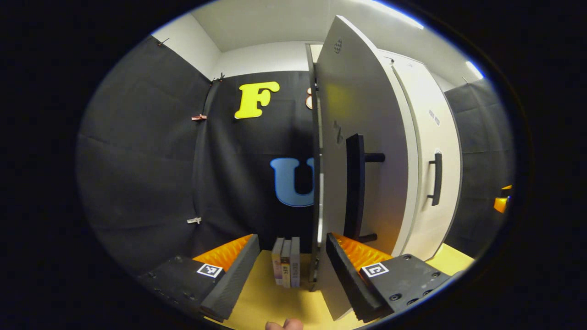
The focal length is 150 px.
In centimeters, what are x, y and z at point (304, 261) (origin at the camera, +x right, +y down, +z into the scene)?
(6.4, 57.3, 63.9)

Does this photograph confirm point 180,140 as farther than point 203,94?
No

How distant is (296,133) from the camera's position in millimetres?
812

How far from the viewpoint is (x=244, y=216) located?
784mm

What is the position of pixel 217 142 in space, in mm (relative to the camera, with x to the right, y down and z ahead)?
(-444, -165, 776)

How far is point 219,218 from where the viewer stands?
75.6 cm

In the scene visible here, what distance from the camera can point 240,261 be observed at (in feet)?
0.288

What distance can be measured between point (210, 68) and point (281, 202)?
1.325 meters

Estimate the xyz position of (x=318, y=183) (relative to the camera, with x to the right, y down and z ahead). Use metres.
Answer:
(0.066, 0.044, 0.356)

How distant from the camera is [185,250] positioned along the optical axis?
1.712ft

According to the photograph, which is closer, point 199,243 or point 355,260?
point 355,260

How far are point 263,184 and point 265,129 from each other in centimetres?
35.8

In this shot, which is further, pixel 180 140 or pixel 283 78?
pixel 283 78

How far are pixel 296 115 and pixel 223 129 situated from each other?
0.456 m

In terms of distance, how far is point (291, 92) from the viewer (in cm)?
83.6

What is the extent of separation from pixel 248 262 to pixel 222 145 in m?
0.814

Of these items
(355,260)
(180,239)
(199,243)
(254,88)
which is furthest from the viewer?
(254,88)

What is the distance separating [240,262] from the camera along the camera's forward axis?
0.087 m

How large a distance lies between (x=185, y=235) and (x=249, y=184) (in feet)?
1.712

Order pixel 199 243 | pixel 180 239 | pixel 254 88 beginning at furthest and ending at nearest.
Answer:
pixel 254 88 > pixel 199 243 > pixel 180 239

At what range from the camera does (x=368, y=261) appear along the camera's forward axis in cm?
7.8

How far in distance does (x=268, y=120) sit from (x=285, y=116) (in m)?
0.101

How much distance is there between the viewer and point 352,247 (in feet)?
0.349
